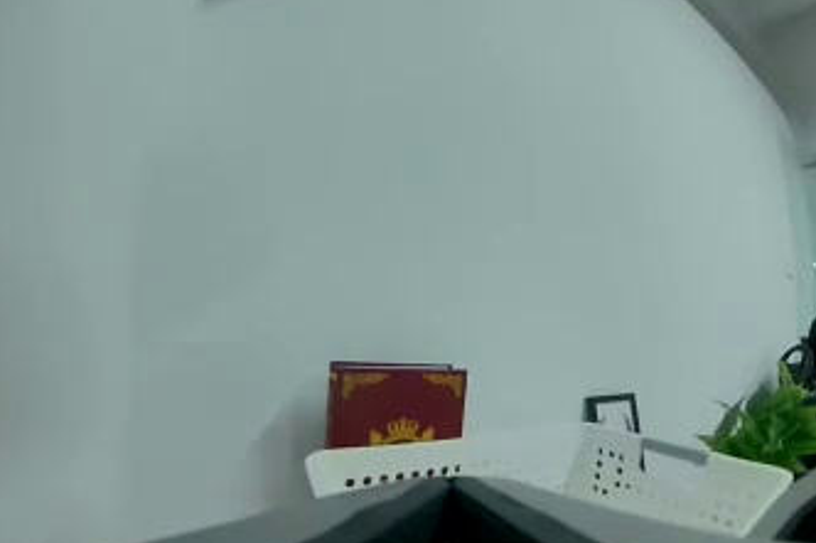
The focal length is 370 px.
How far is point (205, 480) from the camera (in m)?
0.431
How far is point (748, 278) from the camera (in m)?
1.121
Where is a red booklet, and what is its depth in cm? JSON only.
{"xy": [379, 404], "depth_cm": 43.5}
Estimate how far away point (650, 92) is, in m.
0.932
